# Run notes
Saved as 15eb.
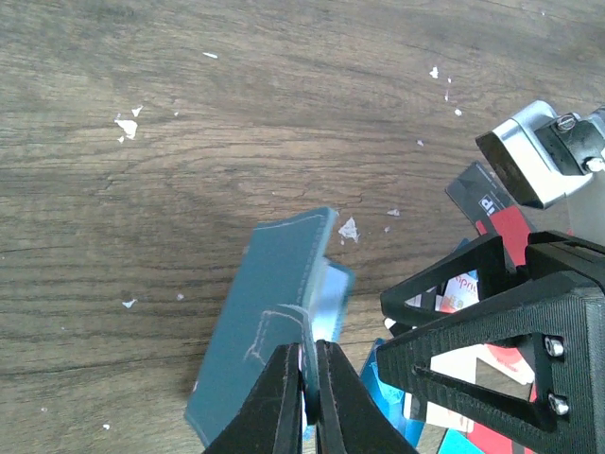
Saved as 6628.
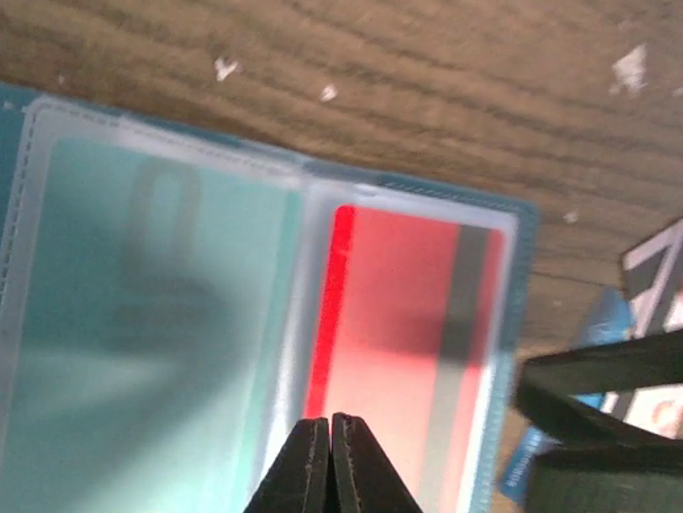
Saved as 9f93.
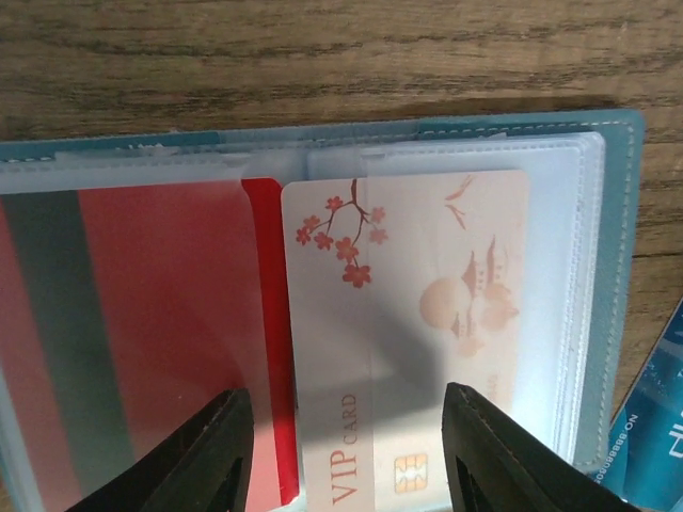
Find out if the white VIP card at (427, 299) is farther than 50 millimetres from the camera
Yes.
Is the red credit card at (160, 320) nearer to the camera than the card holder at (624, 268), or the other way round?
The red credit card is closer.
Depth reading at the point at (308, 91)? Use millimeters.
Estimated at 92 millimetres.
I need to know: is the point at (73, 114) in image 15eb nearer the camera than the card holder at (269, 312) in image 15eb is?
No.
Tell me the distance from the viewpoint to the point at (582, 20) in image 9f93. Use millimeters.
Estimated at 99 millimetres.
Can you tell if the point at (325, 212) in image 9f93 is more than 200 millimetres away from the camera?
No.
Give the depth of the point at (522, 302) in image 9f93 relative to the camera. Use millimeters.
That's 100 millimetres.
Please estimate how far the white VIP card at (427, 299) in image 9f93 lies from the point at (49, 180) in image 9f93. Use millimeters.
The distance is about 78 millimetres.
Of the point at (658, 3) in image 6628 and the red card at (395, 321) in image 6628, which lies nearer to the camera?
That's the red card at (395, 321) in image 6628.
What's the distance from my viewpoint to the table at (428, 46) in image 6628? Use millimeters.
That's 143 millimetres.
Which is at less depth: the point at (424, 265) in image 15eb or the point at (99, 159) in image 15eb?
The point at (99, 159) in image 15eb is closest.
